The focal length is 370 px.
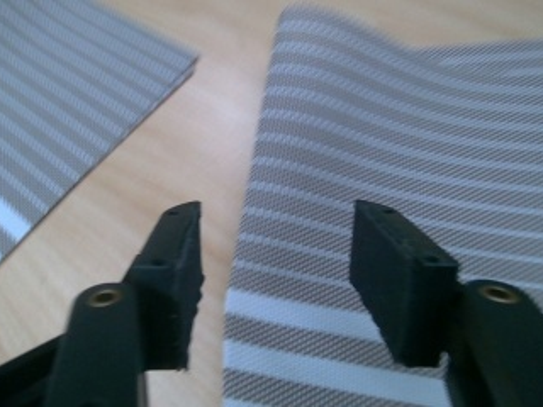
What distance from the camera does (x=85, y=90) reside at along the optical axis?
0.237 metres

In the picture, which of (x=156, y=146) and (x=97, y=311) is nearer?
(x=97, y=311)

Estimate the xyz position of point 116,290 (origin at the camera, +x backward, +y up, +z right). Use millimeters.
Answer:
(-66, -16, -29)

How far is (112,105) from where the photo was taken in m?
0.230

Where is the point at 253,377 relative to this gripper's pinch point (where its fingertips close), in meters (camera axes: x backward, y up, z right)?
(-0.049, -0.070, -0.009)

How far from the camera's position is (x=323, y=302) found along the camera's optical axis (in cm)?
17.5

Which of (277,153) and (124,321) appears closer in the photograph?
(124,321)

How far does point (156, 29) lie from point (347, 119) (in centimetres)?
15.2

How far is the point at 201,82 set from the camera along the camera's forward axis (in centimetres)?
23.6

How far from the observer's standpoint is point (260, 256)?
0.181 m

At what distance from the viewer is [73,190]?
0.687ft

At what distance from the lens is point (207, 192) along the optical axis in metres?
0.206

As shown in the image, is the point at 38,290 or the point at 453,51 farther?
the point at 453,51

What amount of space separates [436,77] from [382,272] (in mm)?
187

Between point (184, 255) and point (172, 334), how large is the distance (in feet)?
0.052

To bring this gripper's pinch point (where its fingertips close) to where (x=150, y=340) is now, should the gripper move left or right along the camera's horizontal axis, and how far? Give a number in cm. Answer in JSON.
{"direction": "left", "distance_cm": 2.5}

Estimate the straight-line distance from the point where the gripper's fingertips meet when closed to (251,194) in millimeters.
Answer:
78

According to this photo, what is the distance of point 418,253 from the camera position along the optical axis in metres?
0.075

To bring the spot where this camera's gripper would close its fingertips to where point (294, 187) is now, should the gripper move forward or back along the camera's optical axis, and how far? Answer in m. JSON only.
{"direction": "forward", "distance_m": 0.082}

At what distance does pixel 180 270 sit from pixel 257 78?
0.620 feet

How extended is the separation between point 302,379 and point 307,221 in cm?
7.4

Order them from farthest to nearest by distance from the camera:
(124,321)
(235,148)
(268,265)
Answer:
(235,148)
(268,265)
(124,321)

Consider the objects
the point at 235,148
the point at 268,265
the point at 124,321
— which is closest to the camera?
the point at 124,321

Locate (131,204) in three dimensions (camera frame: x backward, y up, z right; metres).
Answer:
(-0.205, 0.000, -0.080)

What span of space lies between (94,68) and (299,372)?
229mm

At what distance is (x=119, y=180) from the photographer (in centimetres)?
21.1

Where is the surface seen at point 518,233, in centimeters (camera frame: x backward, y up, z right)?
(-18.7, -1.4, 11.9)
